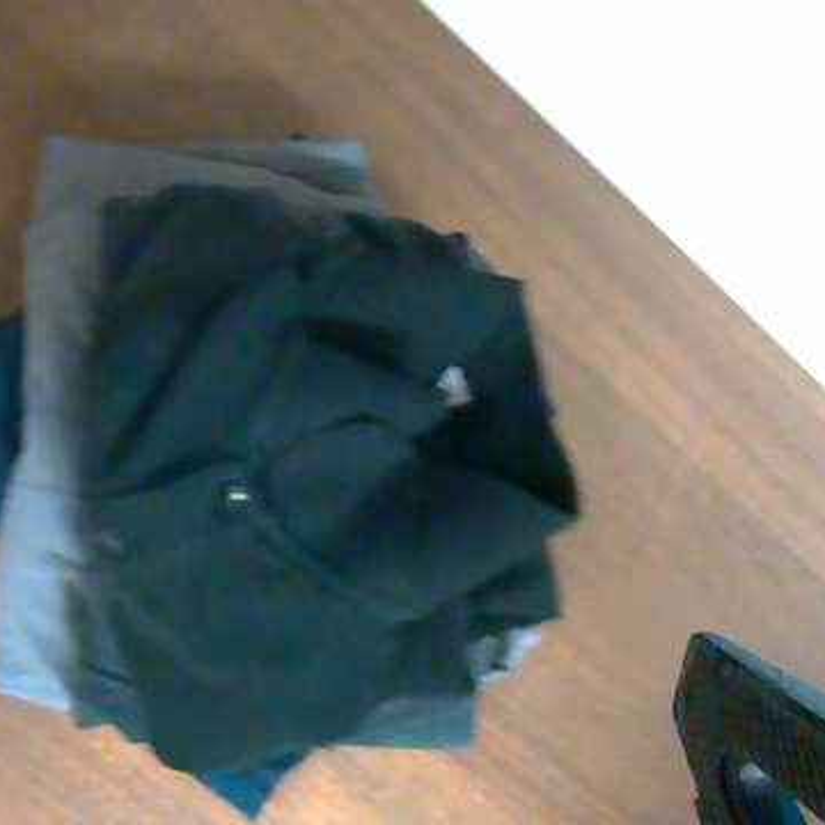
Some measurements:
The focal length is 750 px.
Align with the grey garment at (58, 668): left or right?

left

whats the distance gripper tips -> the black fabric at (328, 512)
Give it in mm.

197 millimeters

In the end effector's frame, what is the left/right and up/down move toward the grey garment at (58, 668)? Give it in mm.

left 105 millimeters; down 148 millimeters

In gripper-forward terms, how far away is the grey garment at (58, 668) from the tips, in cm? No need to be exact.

15 centimeters

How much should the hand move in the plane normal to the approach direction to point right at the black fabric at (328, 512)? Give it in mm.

right 2 millimeters; down 91 millimeters

